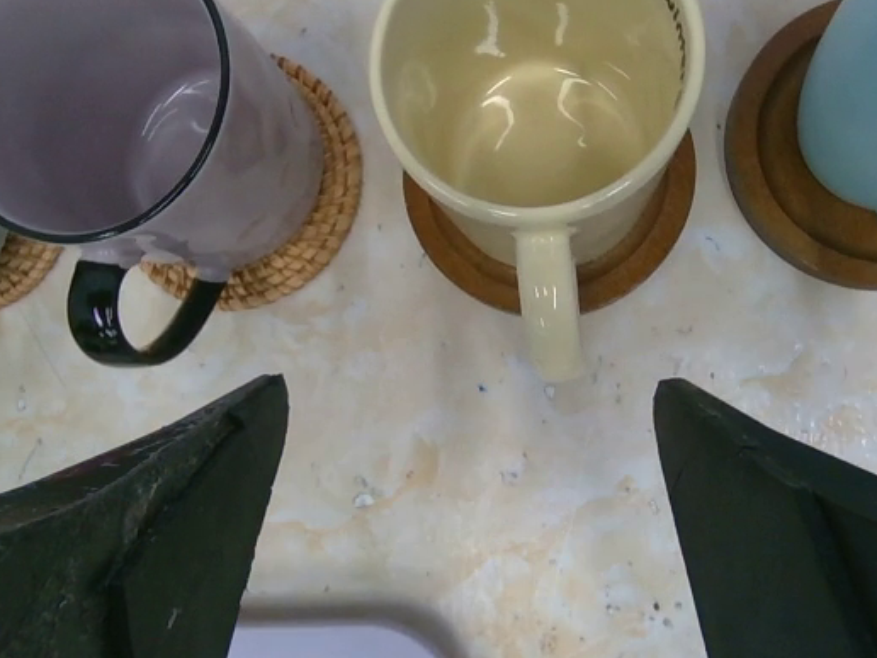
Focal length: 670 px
Is the smooth wooden round coaster at pixel (x=825, y=237) left or right of the gripper, and by how much? Report lengths in inches. -> 4.9 inches right
Horizontal alignment with the woven round coaster at pixel (x=286, y=271) requires moving which way, left or right? -> Left
how far till the fingertips are even with the smooth wooden round coaster at pixel (x=825, y=237)
Report lengths in inches. -> 3.5 inches
What forward advance puts the fingertips level with the woven round coaster at pixel (x=286, y=271)? Report lengths in inches. -> 3.9 inches
